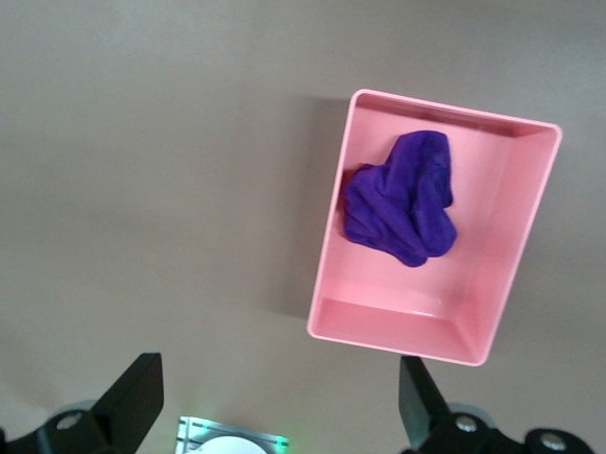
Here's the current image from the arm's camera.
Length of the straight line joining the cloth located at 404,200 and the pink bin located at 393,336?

189 mm

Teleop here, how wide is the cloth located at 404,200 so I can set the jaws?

149 mm

